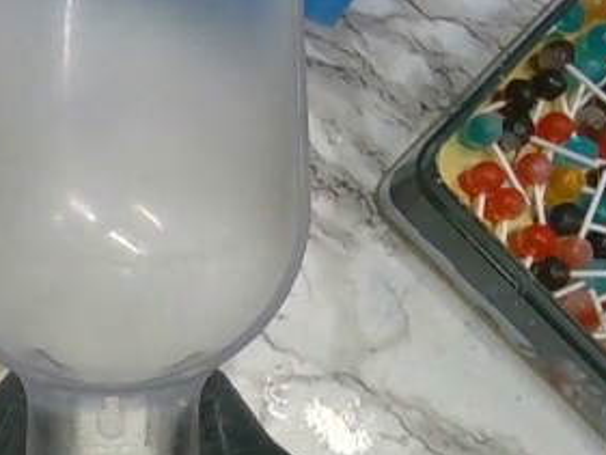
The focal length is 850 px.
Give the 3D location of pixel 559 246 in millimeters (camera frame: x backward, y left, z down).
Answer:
(-368, -103, 9)

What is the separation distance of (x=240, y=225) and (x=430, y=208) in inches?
8.21

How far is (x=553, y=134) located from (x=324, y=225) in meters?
0.103

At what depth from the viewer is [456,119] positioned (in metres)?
0.325

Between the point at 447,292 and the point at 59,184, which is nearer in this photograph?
the point at 59,184

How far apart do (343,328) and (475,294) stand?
0.179ft

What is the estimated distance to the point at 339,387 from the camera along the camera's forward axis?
13.58 inches

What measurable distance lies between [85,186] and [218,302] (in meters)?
0.025

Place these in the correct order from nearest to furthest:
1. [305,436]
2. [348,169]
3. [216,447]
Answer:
[216,447] < [305,436] < [348,169]

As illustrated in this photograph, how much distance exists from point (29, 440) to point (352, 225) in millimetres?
257

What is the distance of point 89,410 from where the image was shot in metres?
0.114

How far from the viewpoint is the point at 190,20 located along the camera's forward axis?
0.126 m

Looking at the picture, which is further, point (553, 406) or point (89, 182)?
point (553, 406)

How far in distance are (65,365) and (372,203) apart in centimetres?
26.0

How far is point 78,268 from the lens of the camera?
0.115 metres

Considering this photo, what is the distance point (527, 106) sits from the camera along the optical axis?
1.222 ft

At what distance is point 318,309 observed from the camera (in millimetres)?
349

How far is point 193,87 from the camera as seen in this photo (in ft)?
0.407

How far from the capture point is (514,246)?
36.9 centimetres

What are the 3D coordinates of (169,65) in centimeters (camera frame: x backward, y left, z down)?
(-12.3, 2.0, -2.4)

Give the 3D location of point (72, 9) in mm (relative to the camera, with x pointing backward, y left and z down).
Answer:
(-120, 33, -31)

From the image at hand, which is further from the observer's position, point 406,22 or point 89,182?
point 406,22

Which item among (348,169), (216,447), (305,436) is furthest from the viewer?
(348,169)
